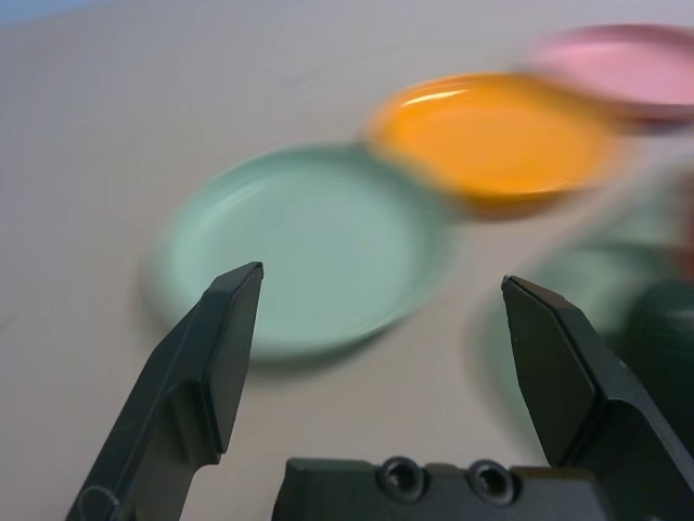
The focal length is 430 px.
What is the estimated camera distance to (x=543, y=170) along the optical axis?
0.353m

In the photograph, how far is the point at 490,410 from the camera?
0.237m

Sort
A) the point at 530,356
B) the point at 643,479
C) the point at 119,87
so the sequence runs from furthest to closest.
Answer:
the point at 119,87, the point at 530,356, the point at 643,479

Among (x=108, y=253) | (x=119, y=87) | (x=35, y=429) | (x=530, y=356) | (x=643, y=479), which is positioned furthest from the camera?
(x=119, y=87)

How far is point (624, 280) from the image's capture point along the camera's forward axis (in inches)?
11.06

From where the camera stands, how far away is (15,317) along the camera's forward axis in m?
0.323

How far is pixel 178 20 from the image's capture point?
0.644 m

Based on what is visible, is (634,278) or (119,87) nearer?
(634,278)

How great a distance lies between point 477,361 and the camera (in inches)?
10.18

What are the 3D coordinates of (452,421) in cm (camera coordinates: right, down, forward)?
(5.9, 8.8, 23.7)

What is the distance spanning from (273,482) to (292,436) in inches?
1.00

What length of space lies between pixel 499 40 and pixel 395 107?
18.8 cm

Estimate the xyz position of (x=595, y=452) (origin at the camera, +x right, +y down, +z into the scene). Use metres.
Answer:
(0.050, 0.038, 0.084)

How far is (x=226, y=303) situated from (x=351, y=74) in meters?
0.445

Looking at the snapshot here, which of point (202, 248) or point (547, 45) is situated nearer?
point (202, 248)

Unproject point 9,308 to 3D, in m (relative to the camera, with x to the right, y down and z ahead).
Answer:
(-0.263, 0.036, 0.329)

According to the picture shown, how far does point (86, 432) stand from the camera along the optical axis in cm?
25.6

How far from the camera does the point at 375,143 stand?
15.16 inches

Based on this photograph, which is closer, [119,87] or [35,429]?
[35,429]

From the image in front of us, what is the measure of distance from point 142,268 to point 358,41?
0.387m

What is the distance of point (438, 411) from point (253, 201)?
23.6cm

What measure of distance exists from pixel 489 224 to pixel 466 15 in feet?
1.180

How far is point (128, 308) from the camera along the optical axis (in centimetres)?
31.6
